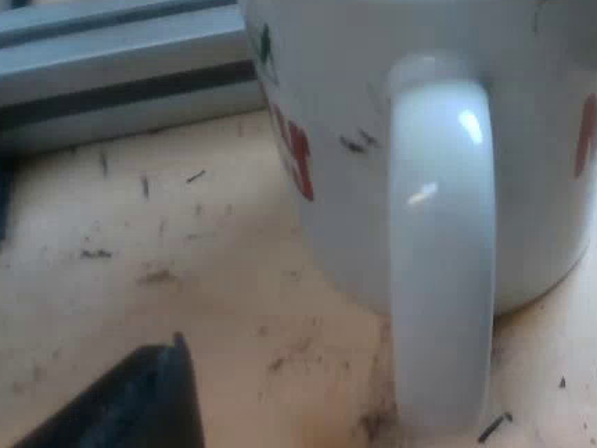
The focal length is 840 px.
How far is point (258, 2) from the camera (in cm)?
14.6
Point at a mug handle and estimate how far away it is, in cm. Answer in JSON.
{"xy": [442, 182], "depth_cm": 12.8}
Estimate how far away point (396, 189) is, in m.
0.130
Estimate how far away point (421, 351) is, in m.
0.138
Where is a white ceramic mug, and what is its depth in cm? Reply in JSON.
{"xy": [438, 15], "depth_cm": 13.3}
